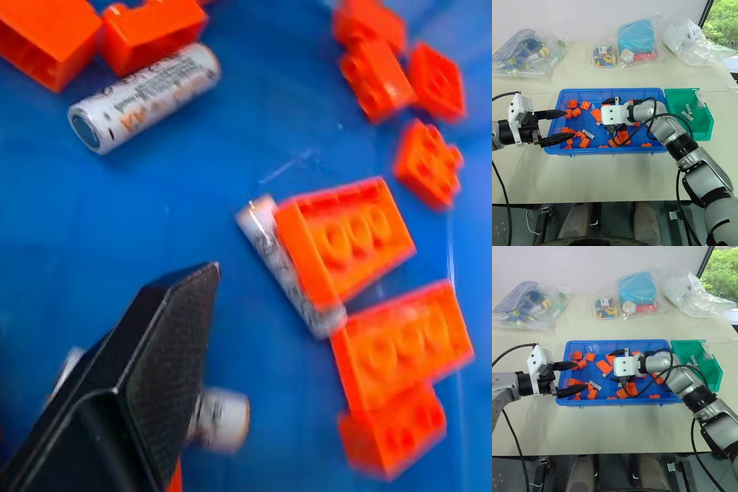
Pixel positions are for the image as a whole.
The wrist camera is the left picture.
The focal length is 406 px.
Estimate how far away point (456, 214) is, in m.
0.186
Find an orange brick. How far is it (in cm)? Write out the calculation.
Pixel: (346, 235)
Edge pixels: (321, 190), (369, 284)
Span in the image = sqrt((369 - 321)^2 + (284 - 190)^2) = 106 px
Actual span: about 3.4 cm
Distance from the camera = focal length * actual span / span in the image = 406 * 3.4 / 106 = 13.0 cm
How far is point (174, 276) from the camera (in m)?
0.083
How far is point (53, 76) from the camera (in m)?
0.114
